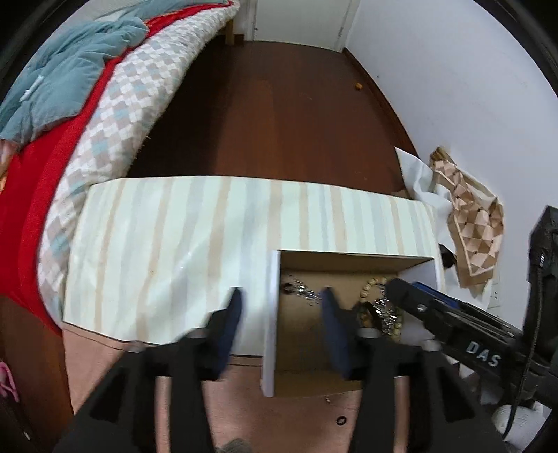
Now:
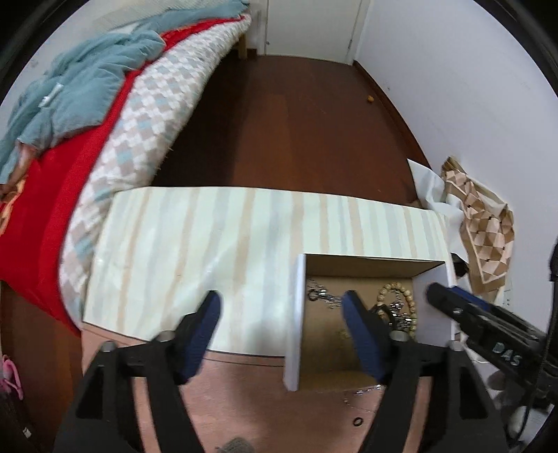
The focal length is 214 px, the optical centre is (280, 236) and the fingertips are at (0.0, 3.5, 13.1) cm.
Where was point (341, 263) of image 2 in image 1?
[319, 258]
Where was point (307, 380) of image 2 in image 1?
[284, 381]
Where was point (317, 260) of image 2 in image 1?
[293, 256]
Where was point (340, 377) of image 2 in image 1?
[320, 377]
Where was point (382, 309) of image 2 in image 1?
[364, 306]
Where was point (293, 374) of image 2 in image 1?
[268, 375]
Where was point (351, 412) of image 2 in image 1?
[334, 411]
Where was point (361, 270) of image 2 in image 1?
[342, 265]
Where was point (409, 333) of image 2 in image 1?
[394, 331]
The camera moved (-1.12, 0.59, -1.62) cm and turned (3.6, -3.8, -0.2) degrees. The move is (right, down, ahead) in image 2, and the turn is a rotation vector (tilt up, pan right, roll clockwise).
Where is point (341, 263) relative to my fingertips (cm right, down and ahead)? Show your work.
Same point in image 1: (319, 258)
Lens distortion: small
Corrected for the turn = (319, 258) rotated by (-3.6, 3.8, 0.2) degrees = (334, 272)
Shift in y = 272 - 263 = 9 px, too small to triangulate
Depth by eye ~ 20.2 cm
Right of the camera ~ 5.9 cm
Down from the camera ~ 2.6 cm
Offset = (right, down, depth) - fingertips = (5.9, 2.6, 20.2) - (0.0, 3.5, 13.1) = (5.9, -0.9, 7.1) cm
Would closing now pinch that exact spot? no
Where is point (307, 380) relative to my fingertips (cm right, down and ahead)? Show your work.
Same point in image 1: (284, 381)
Lens distortion: large, but it has little effect on this depth
Corrected for the turn = (284, 381) rotated by (-3.6, 3.8, 0.2) degrees = (298, 402)
Shift in y = 402 - 380 = 22 px
Pixels from centre = 402 - 236 = 166 px
Depth = (focal length * move down - pixels from centre * move ahead) / shift = (214 * 0.59 - 166 * (-1.62)) / 22 = (126.26 - (-268.92)) / 22 = 395.18 / 22 = 18.0 cm
Right of the camera ~ 2.7 cm
Down from the camera ~ 14.6 cm
Offset = (right, down, depth) - fingertips = (2.7, 14.6, 18.0) - (0.0, 3.5, 13.1) = (2.7, 11.1, 4.9) cm
Would closing now pinch that exact spot? no
